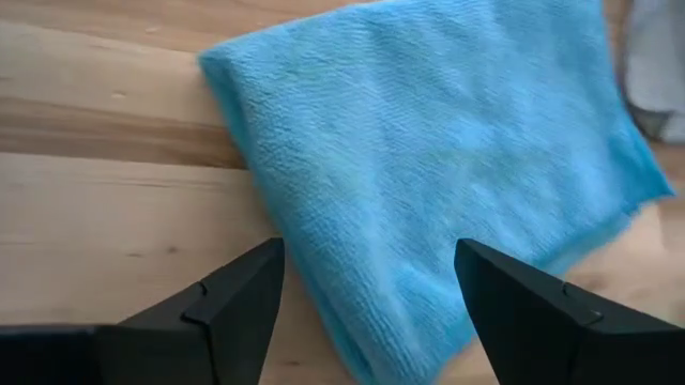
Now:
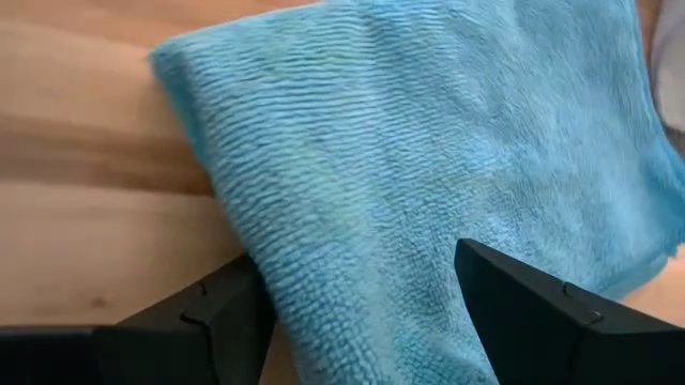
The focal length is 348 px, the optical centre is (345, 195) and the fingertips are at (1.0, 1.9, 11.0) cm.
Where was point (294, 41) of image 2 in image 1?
[311, 46]
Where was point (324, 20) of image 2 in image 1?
[334, 28]
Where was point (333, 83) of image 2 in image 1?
[341, 80]
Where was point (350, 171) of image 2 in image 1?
[355, 148]
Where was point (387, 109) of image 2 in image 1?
[385, 97]
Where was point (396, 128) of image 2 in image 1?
[392, 112]
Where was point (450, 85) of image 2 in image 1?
[437, 75]
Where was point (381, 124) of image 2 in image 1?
[380, 109]
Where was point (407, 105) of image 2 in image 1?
[401, 93]
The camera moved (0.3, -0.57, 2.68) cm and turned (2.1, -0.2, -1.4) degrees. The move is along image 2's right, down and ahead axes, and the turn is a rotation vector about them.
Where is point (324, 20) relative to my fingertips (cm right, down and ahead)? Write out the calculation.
Same point in image 1: (334, 28)
Lens distortion: small
With the camera's turn undone = (334, 28) rotated by (-2.1, 0.2, 1.4) degrees = (339, 43)
Disparity in y = 43 − 20 = 23 px
Pixels from centre = 43 − 195 = -152 px
Depth = (focal length × move down − pixels from centre × move ahead) / disparity = (348 × (-0.57) − (-152) × 2.68) / 23 = (-198.36 − (-407.36)) / 23 = 209 / 23 = 9.1 cm
Right of the camera = (x − centre x) × depth / focal length = (324 − 345) × 9.1 / 348 = -0.5 cm
Down from the camera = (y − centre y) × depth / focal length = (20 − 195) × 9.1 / 348 = -4.6 cm
Offset = (right, down, depth) − fingertips = (-0.5, -4.6, 9.1) − (1.0, 1.9, 11.0) = (-1.5, -6.5, -1.9) cm
Would the fingertips close on that exact spot? no
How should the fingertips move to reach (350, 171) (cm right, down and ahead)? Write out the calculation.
Same point in image 1: (355, 148)
Lens distortion: small
With the camera's turn undone = (355, 148) rotated by (-2.1, 0.2, 1.4) degrees = (357, 161)
Disparity in y = 161 − 171 = -10 px
Pixels from centre = 161 − 195 = -34 px
Depth = (focal length × move down − pixels from centre × move ahead) / disparity = (348 × (-0.57) − (-34) × 2.68) / (-10) = (-198.36 − (-91.12)) / (-10) = -107.24 / (-10) = 10.7 cm
Right of the camera = (x − centre x) × depth / focal length = (350 − 345) × 10.7 / 348 = 0.2 cm
Down from the camera = (y − centre y) × depth / focal length = (171 − 195) × 10.7 / 348 = -0.7 cm
Offset = (right, down, depth) − fingertips = (0.2, -0.7, 10.7) − (1.0, 1.9, 11.0) = (-0.8, -2.6, -0.3) cm
Would the fingertips close on that exact spot? no
